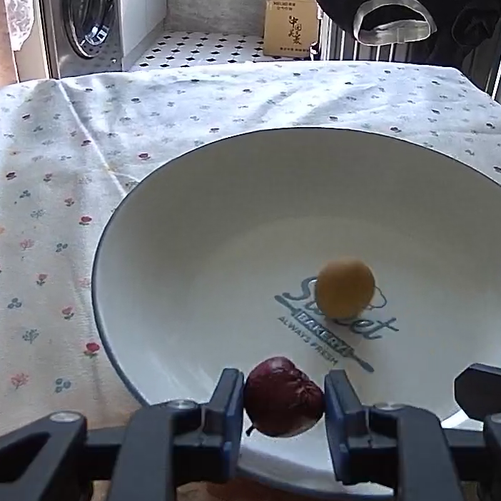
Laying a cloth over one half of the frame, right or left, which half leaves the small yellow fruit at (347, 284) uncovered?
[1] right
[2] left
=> [2]
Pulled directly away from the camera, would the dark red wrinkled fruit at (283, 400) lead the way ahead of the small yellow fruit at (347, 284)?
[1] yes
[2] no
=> [2]
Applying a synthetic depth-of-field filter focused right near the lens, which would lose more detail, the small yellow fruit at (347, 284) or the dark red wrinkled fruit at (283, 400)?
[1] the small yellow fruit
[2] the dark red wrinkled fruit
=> [1]
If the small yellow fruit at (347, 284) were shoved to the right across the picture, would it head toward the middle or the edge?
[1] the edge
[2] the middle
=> [1]
